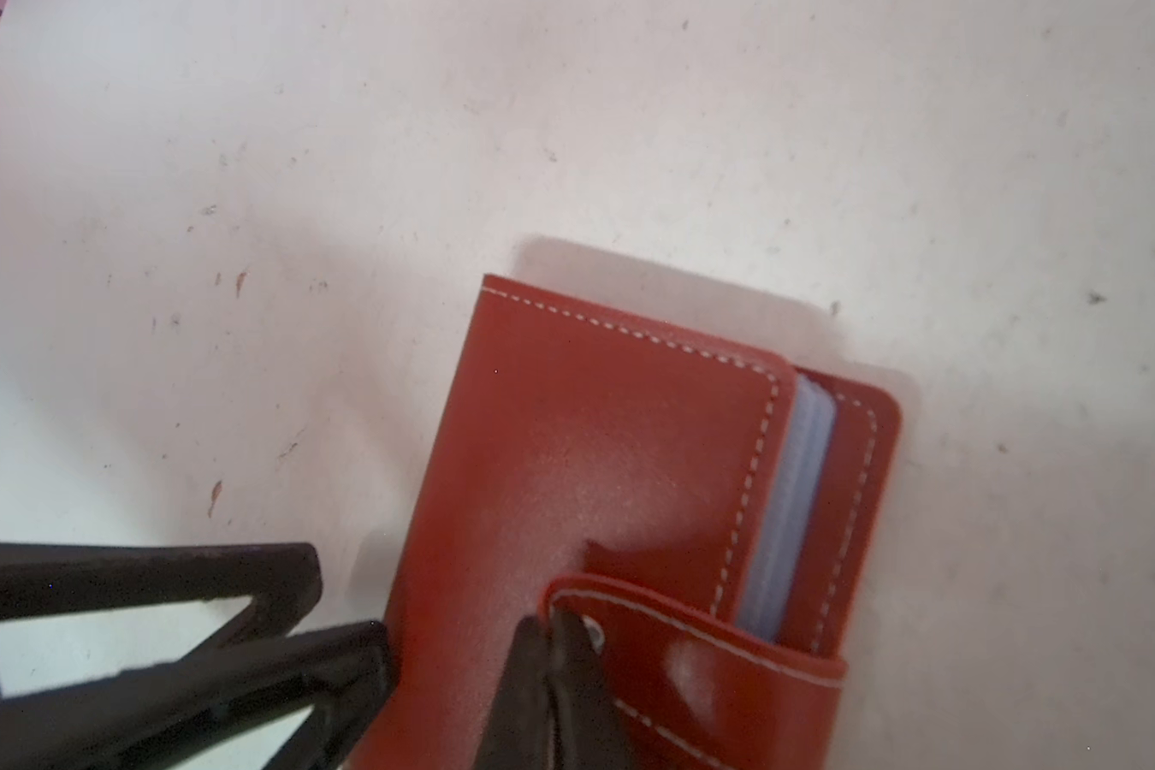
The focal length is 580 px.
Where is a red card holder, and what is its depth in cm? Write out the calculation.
Position in the image: (613, 429)
Opposite edges: (406, 544), (841, 660)
Size in pixels = √((841 - 406)² + (660 - 544)²) = 450 px
Physical size ≈ 8.5 cm
Distance from the camera = focal length × physical size / size in pixels = 580 × 8.5 / 450 = 11.0 cm
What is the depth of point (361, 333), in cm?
16.0
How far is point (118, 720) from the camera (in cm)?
8.2
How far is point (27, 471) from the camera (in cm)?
23.5
